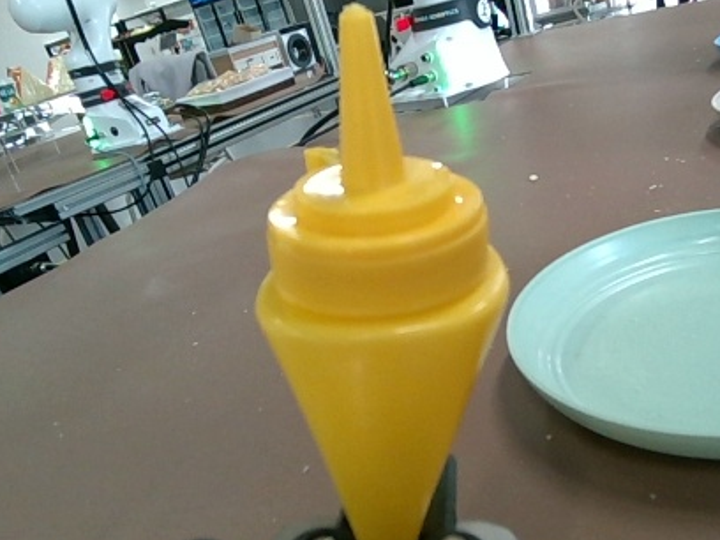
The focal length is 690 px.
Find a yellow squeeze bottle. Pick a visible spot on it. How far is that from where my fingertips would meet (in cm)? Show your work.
Where the fingertips would meet: pixel (411, 496), depth ~ 16.4 cm
Yellow squeeze bottle: pixel (383, 293), depth ~ 10.0 cm
Ahead = object depth - fingertip depth = 10.0 - 16.4 = -6.4 cm
Right of the fingertips ~ 0.0 cm
Down from the fingertips ~ -5.3 cm
Total distance = sqrt(ahead**2 + right**2 + down**2) = sqrt((-6.4)**2 + 0.0**2 + (-5.3)**2) = 8.3 cm
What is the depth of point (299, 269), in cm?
10.1
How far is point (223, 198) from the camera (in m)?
0.839
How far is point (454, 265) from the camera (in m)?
0.103
